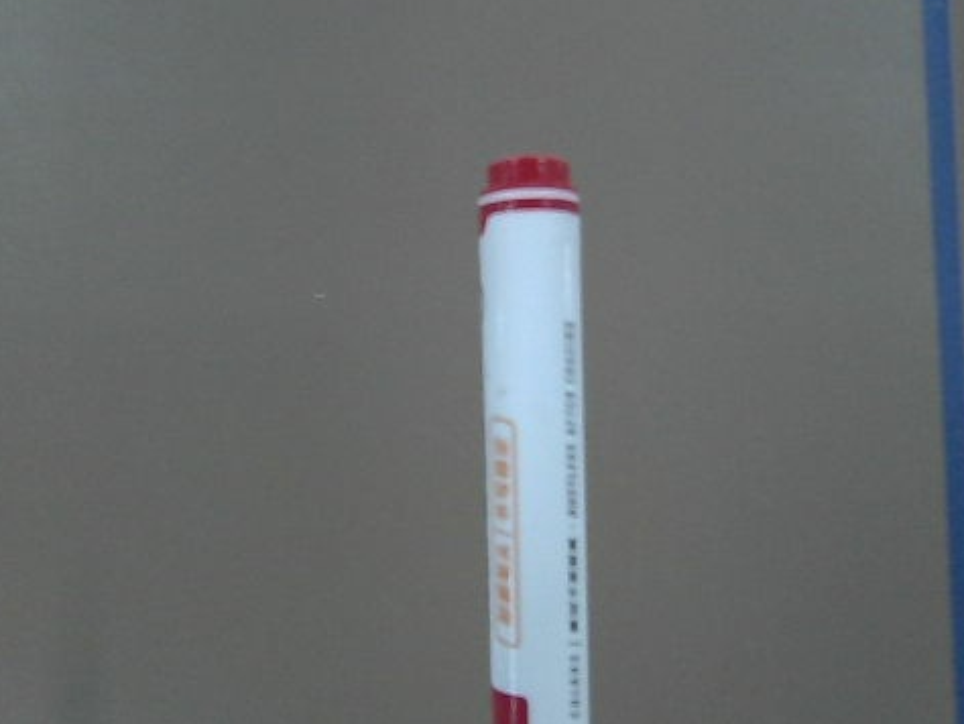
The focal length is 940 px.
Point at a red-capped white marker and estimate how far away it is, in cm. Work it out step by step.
Position in the image: (529, 238)
Edges: (489, 519), (585, 516)
Span in pixels = √((585 - 489)² + (519 - 516)²) = 96 px
Real span ≈ 1.3 cm
Distance = focal length × real span / span in pixels = 940 × 1.3 / 96 = 12.7 cm
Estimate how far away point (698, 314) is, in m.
0.37
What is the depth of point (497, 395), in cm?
13.1
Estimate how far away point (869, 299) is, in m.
0.37
